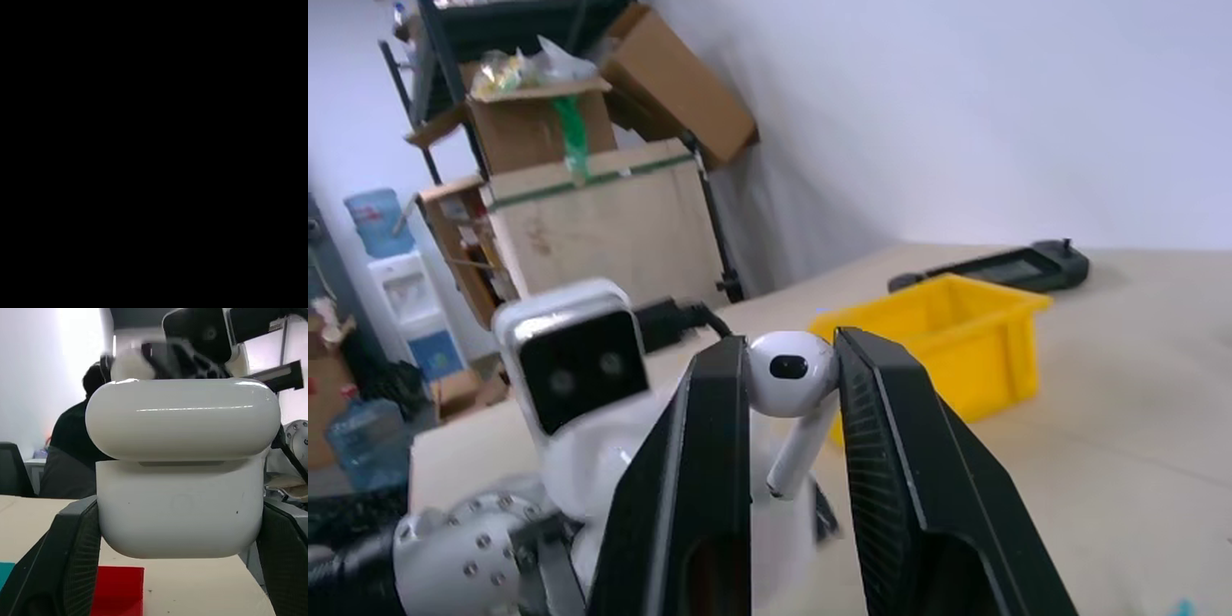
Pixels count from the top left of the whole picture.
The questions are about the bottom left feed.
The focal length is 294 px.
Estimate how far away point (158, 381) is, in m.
0.08
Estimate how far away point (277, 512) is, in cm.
8.0
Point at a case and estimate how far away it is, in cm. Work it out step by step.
Position in the image: (180, 486)
Edges: (182, 380), (183, 558)
Apparent size = √((183 − 182)² + (558 − 380)²) = 178 px
Physical size ≈ 5.0 cm
Distance from the camera = focal length × physical size ÷ apparent size = 294 × 5.0 ÷ 178 = 8.3 cm
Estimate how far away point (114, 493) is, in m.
0.09
